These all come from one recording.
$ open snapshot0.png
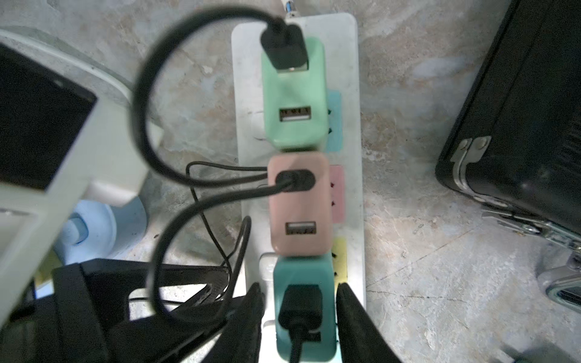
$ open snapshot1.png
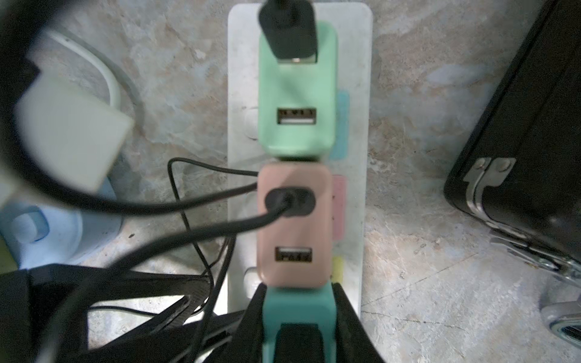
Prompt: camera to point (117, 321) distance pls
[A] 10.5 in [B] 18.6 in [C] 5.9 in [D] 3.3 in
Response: C

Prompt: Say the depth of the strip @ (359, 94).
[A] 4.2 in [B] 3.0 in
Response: A

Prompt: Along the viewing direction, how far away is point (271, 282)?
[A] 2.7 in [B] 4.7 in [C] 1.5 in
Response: A

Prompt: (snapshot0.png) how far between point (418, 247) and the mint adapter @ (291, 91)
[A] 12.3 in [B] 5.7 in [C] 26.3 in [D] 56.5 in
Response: B

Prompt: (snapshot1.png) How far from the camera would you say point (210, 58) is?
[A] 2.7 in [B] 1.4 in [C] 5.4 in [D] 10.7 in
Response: C

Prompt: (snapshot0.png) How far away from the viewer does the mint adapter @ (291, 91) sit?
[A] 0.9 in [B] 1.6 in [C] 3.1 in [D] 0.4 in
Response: C

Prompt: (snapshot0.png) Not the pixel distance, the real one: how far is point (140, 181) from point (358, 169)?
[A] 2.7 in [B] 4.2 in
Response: B

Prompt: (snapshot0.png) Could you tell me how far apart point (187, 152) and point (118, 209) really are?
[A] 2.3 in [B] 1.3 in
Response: A

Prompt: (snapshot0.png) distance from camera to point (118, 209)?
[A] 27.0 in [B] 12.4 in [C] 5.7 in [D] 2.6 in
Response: C

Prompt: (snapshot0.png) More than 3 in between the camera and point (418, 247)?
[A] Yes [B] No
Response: A

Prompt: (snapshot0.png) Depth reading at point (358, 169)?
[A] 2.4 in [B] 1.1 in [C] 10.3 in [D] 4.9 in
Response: D

